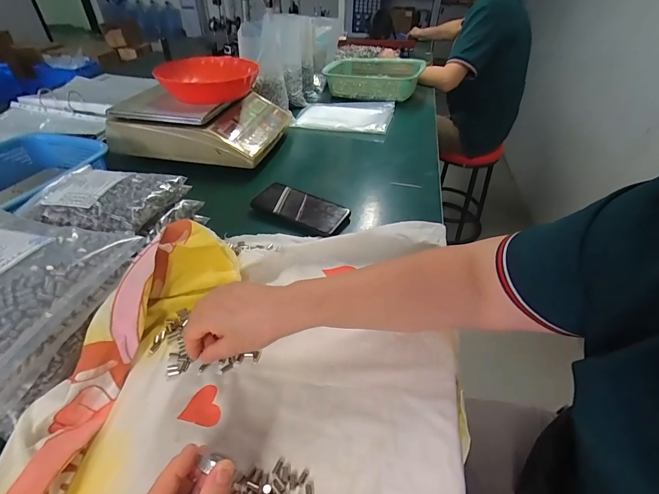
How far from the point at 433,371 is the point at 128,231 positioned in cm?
38.8

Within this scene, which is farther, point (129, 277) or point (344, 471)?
point (129, 277)

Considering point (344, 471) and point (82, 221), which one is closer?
point (344, 471)

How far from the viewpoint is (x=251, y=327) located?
0.32 m

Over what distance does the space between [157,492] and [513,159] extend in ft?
6.08

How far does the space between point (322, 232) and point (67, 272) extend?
321 mm

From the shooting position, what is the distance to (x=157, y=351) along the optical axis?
0.38 m

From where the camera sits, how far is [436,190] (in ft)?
2.17

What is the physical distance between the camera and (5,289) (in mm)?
300

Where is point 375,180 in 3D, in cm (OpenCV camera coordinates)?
(9.3, -13.5, 69.1)

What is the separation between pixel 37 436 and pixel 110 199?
26.7 cm

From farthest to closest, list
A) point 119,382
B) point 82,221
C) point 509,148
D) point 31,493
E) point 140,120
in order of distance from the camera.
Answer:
1. point 509,148
2. point 140,120
3. point 82,221
4. point 119,382
5. point 31,493

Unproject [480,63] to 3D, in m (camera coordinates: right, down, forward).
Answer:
(0.506, -0.618, 1.143)

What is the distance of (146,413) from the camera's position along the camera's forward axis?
327mm

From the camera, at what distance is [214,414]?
32.5 centimetres

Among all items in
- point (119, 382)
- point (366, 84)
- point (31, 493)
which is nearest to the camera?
point (31, 493)

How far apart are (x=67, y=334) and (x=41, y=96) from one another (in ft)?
2.91

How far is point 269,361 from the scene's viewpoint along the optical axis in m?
0.37

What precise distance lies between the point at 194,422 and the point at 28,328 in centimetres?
16.6

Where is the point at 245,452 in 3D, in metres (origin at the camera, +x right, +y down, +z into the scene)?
(-0.073, 0.180, 0.298)

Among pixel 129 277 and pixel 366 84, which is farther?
pixel 366 84

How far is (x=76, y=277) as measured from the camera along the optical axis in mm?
335

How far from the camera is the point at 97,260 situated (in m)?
0.36
